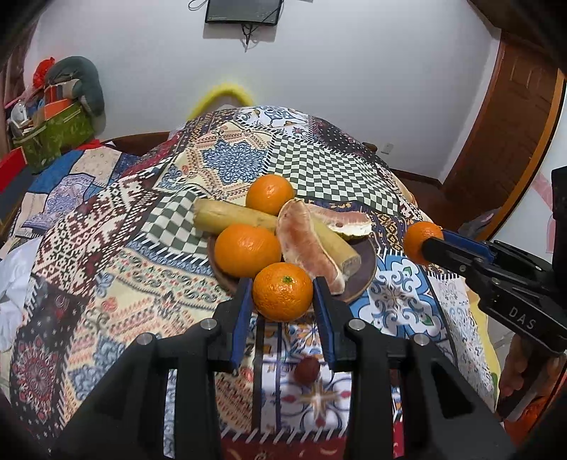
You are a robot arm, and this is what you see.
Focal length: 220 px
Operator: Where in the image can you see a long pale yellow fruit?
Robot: (230, 216)
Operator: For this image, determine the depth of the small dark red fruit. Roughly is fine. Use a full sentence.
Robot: The image puts the small dark red fruit at a depth of 15 centimeters.
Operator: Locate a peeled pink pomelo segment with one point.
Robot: (307, 248)
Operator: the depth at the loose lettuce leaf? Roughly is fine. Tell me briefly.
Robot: This photo doesn't show any loose lettuce leaf.
